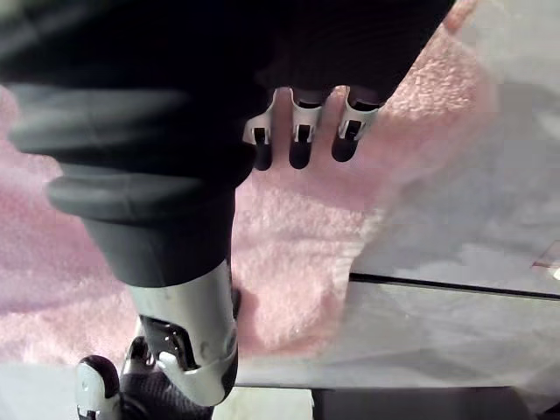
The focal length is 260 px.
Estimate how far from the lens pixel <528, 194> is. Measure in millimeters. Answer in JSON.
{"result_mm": 207}
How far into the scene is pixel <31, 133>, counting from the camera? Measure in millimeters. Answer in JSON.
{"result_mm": 54}
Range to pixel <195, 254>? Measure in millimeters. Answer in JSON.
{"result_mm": 86}
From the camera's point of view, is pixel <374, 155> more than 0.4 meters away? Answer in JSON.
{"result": false}
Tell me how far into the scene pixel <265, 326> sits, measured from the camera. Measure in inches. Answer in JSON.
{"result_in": 10.7}
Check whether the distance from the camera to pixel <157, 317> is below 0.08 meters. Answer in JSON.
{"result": false}
